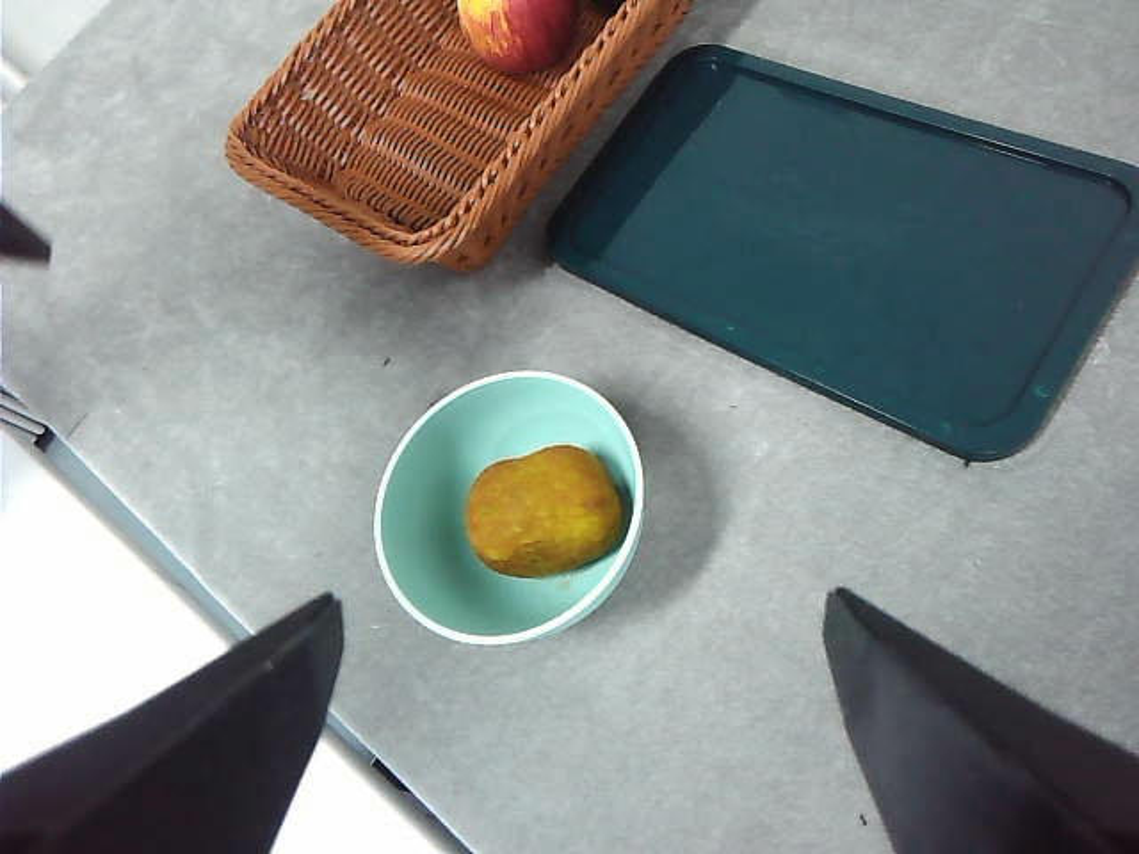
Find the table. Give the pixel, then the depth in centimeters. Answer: x=234, y=337, 49.3 cm
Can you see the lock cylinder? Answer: No
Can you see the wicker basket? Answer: Yes
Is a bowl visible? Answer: Yes
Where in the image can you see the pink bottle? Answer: Not found
